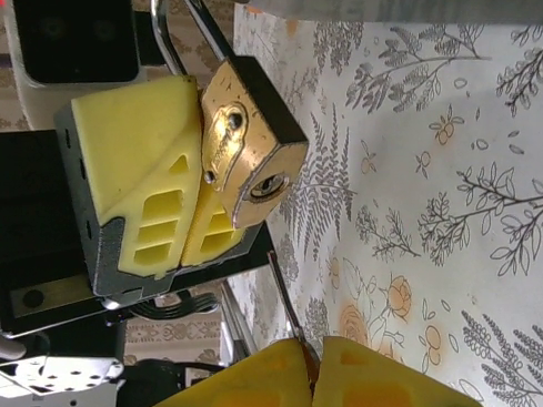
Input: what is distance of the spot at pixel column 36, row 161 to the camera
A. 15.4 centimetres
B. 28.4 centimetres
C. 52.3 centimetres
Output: A.
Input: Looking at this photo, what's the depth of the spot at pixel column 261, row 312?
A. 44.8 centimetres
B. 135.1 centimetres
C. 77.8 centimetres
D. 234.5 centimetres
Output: A.
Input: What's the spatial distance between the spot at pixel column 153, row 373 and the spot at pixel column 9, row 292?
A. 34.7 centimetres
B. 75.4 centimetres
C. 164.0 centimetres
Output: A.
